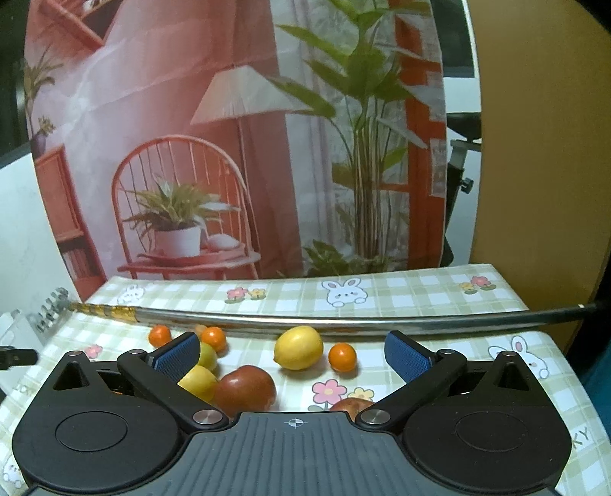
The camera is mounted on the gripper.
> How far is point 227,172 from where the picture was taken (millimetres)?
It's 659 mm away.
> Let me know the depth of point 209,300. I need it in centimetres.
53.6 cm or so.
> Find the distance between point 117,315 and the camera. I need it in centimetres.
Looks like 49.0 cm.
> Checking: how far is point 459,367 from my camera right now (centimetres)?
7.5 cm from the camera.
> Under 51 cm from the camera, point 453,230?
no
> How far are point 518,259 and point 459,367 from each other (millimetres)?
About 532 mm apart.
